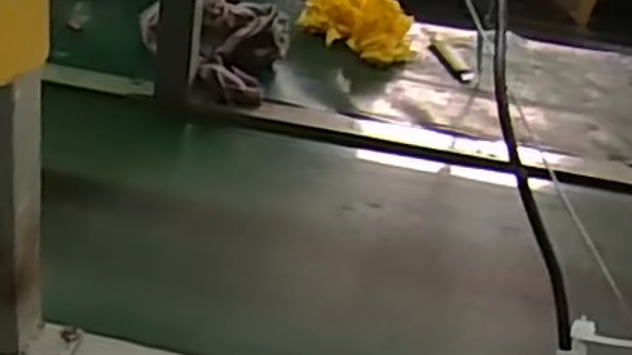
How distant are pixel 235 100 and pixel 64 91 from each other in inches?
7.36

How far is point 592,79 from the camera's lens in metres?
1.167

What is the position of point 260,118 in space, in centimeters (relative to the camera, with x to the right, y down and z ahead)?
(-6.2, -6.7, 96.2)

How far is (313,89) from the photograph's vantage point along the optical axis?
3.449 ft

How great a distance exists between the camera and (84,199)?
747mm

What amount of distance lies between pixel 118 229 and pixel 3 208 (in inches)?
9.04

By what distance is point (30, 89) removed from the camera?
48.8 centimetres

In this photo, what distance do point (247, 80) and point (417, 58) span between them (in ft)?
0.963

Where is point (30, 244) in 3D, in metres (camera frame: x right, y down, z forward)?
(-0.183, 0.043, 0.538)

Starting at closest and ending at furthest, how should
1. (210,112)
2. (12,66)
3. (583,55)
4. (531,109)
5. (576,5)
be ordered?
1. (12,66)
2. (576,5)
3. (210,112)
4. (531,109)
5. (583,55)

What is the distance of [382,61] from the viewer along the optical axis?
1.124 metres

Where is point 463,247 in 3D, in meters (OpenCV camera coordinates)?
(0.130, 0.062, 0.776)

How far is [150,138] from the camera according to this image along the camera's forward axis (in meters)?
0.927

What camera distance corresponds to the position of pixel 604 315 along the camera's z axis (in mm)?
752

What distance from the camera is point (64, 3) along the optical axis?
3.888ft

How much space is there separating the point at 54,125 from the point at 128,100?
0.277 feet

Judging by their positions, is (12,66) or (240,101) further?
(240,101)

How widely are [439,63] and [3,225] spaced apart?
0.755 metres

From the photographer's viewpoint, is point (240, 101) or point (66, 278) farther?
point (240, 101)

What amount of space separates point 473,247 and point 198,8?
377 millimetres

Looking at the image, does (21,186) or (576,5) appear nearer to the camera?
(576,5)

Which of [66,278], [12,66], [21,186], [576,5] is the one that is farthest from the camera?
[66,278]

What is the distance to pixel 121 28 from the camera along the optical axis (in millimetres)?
1105
